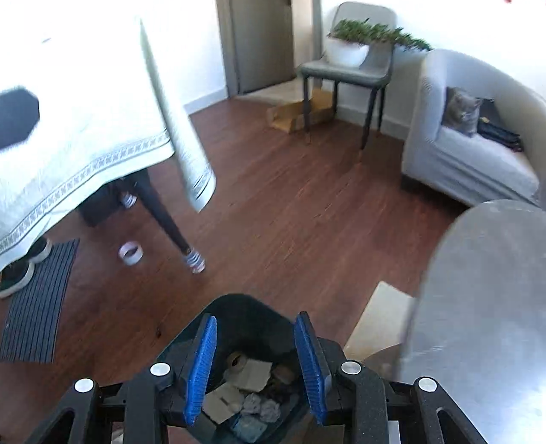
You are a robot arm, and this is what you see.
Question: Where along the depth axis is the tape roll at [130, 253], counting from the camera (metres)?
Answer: 0.818 m

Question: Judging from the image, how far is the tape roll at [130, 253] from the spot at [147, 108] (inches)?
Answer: 24.3 in

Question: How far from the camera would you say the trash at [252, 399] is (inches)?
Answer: 18.6 in

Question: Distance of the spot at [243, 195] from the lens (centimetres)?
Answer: 106.2 cm

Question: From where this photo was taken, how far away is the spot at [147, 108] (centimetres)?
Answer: 36.8 cm

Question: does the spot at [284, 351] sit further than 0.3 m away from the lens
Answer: yes

